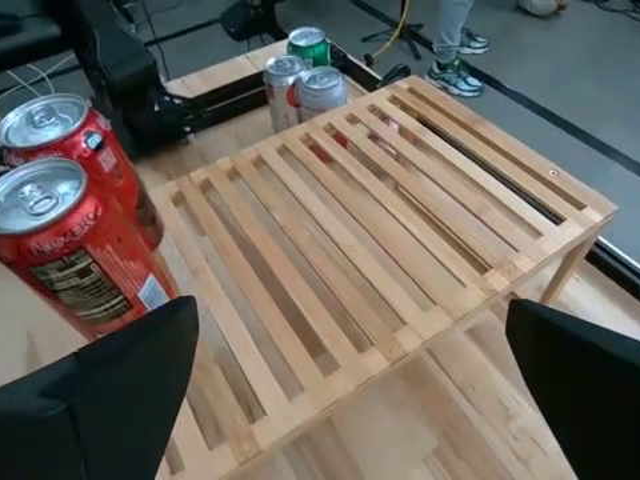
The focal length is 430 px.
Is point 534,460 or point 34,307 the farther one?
point 34,307

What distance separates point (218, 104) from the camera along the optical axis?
0.752 metres

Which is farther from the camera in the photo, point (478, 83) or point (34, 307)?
point (478, 83)

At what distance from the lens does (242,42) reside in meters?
2.619

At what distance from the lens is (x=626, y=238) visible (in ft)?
5.081

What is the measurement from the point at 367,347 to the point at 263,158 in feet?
0.704

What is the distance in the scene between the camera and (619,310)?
1.544 ft

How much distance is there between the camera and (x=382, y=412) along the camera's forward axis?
425mm

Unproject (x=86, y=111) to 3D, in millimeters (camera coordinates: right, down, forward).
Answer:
(-142, -78, 262)

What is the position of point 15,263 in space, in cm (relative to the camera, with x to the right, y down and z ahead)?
(-15.1, 1.2, 21.3)

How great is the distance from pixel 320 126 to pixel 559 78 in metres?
2.246

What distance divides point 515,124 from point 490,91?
0.900ft

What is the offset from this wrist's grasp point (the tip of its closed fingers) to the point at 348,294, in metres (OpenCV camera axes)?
(0.010, 0.021, 0.207)

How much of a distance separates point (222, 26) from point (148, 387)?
308.5cm

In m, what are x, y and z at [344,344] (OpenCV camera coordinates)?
(0.017, 0.071, 0.292)

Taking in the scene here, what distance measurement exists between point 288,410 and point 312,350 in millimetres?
47

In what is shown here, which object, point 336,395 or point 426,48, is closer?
point 336,395

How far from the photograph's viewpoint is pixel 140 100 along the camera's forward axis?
65.0 centimetres

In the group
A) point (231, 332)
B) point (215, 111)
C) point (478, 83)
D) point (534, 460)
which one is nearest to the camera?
point (231, 332)

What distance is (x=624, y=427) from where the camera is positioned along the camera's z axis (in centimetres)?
7.1

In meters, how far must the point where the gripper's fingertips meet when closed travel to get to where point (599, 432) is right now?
0.053

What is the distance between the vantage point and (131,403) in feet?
0.243

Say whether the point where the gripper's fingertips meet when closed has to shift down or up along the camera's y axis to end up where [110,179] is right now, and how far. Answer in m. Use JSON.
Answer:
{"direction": "up", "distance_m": 0.056}

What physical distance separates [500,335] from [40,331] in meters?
0.522

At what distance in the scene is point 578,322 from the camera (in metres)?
0.088

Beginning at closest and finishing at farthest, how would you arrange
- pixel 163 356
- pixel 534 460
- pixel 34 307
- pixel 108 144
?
pixel 163 356, pixel 108 144, pixel 534 460, pixel 34 307

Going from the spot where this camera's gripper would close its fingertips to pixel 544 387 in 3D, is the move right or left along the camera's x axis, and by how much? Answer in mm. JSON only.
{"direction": "right", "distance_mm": 37}
